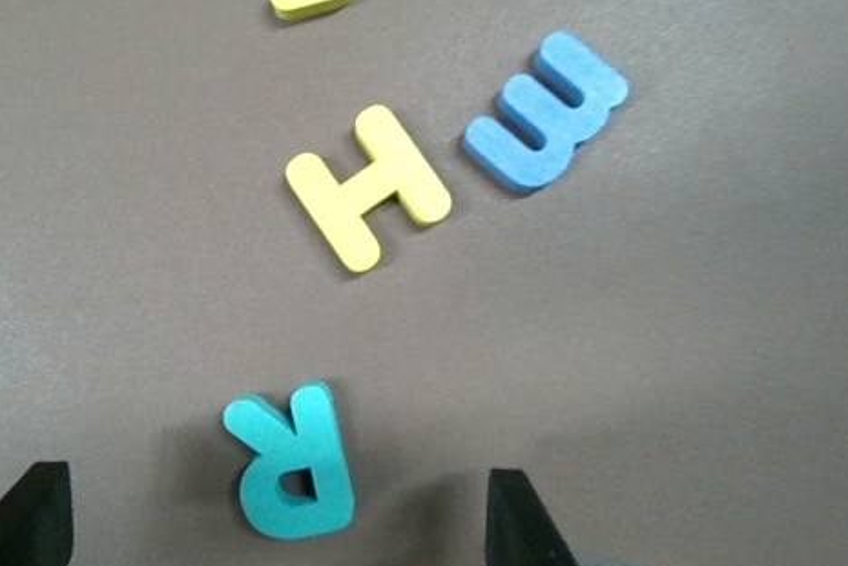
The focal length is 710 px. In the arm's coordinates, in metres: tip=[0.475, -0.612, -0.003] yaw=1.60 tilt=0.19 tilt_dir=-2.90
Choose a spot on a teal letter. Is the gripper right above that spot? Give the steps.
Teal letter: pixel (309, 446)
Going straight down, the gripper lands at: (280, 503)
Error right in the picture: about 0.007 m
Error up in the picture: about 0.014 m
Picture right, in the arm's axes = (cos(yaw), sin(yaw)) = (cos(1.60), sin(1.60)) = (-0.029, 1.000)
Picture up, in the arm's axes = (-sin(yaw), cos(yaw)) = (-1.000, -0.029)
Move = error right * picture right + error up * picture up = 0.007 * (-0.029, 1.000) + 0.014 * (-1.000, -0.029) = (-0.014, 0.007) m
New position = tip + move = (0.475, -0.612) + (-0.014, 0.007) = (0.461, -0.605) m
Length of the move = sqrt((-0.014)^2 + 0.007^2) = 0.016 m
Lined up (within 0.02 m)? 0.016 < 0.02, so yes
